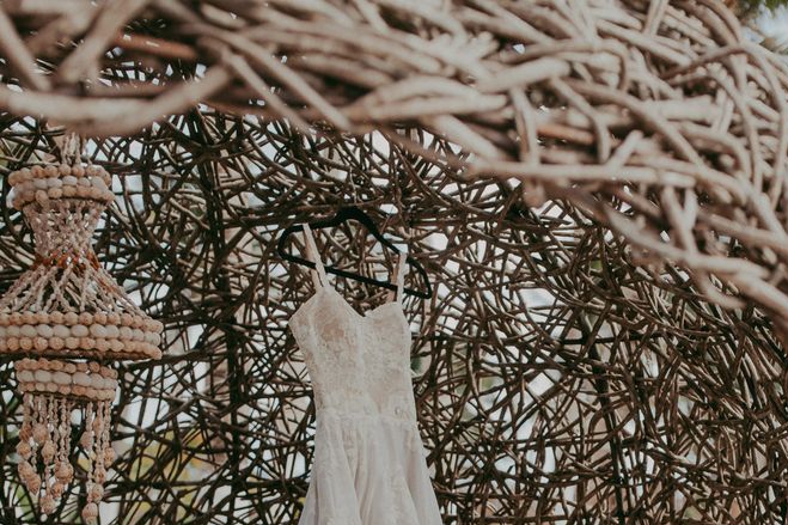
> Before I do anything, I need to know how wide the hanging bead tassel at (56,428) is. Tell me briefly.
0.25 m, roughly.
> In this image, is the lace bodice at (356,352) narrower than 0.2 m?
No.
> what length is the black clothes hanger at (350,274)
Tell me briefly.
Maybe 0.44 m.
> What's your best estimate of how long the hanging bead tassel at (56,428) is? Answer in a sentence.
It measures roughly 0.43 m.
